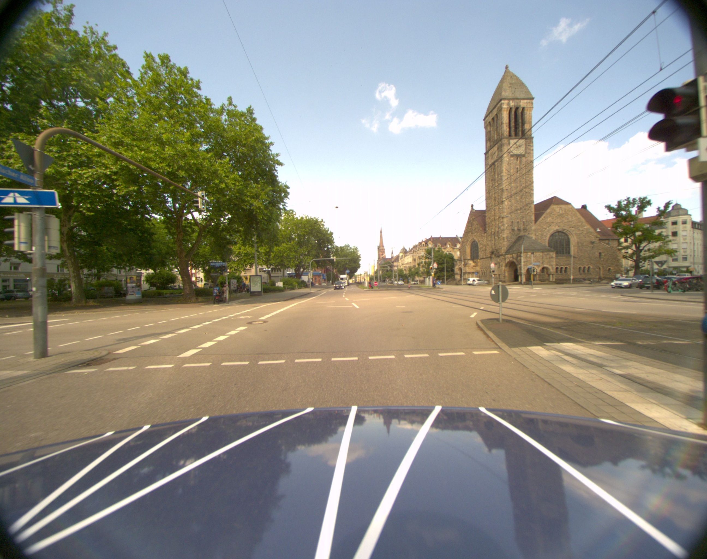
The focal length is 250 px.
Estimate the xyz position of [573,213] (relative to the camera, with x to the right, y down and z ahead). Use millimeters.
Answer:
(50068, -15765, 56840)

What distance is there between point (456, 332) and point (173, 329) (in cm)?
1008

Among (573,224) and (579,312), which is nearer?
(579,312)

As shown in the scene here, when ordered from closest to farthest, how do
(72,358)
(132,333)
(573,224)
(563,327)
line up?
(72,358)
(563,327)
(132,333)
(573,224)

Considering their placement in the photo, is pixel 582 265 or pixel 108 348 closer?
pixel 108 348

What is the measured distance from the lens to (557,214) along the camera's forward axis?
56709 mm

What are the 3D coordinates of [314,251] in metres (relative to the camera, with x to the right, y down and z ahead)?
(-9.74, -7.53, 60.18)

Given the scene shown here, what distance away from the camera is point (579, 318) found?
9139 mm

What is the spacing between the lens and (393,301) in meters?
18.0

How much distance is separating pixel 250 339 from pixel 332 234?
66.5 meters

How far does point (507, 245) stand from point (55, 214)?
64.1 m

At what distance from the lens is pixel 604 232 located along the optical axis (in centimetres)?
6216

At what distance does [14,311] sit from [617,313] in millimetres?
36397

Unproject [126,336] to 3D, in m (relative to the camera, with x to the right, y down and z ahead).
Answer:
(-7.68, 1.82, 8.34)

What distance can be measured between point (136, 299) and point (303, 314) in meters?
19.0

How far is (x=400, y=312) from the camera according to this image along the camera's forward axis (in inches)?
472

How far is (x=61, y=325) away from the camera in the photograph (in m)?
11.2

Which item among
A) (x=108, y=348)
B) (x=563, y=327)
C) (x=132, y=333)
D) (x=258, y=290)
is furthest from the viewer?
(x=258, y=290)

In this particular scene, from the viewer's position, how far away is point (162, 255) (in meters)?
26.9

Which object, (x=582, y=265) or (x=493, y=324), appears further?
(x=582, y=265)

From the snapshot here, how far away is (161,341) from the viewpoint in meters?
7.48

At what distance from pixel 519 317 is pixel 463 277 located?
59.9 metres

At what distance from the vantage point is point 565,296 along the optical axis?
20.4 meters
